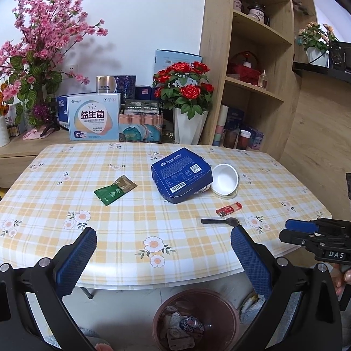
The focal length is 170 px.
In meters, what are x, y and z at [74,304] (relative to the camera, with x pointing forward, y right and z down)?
(0.455, -0.429, 0.567)

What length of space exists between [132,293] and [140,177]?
1.744ft

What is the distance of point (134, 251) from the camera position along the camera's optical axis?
11.20 inches

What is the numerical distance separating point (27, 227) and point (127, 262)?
25.6cm

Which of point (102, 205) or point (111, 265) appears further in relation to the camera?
point (102, 205)

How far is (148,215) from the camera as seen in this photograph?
37.1cm

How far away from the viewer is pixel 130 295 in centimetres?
57.5

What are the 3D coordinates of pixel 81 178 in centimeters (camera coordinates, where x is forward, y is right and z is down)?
(44.4, -28.1, 0.9)

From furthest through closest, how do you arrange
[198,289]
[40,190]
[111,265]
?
[198,289] > [40,190] > [111,265]

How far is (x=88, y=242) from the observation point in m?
0.090

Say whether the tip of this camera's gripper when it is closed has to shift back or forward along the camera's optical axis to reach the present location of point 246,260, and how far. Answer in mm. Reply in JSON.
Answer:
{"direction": "back", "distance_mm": 45}

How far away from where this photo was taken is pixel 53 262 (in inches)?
2.30

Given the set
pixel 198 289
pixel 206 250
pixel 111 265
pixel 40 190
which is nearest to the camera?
pixel 111 265

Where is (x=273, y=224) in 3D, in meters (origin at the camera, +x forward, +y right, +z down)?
(0.397, 0.278, 0.136)

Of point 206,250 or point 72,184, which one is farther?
point 72,184

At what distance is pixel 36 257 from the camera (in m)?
0.208

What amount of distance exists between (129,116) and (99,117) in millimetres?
172

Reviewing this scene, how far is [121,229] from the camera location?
0.323 metres

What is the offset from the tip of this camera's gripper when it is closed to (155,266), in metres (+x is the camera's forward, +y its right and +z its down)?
(0.139, -0.023, 0.126)

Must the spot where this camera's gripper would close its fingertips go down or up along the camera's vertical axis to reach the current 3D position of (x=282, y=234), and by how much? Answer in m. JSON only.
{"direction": "down", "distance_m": 0.042}

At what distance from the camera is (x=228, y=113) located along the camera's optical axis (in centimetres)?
102.0

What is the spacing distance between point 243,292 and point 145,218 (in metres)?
0.712

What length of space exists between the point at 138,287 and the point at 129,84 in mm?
875

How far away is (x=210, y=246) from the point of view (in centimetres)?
32.2

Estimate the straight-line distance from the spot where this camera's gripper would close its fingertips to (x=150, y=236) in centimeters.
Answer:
21.7

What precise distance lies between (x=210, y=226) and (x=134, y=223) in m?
0.174

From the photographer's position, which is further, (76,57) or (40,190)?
(76,57)
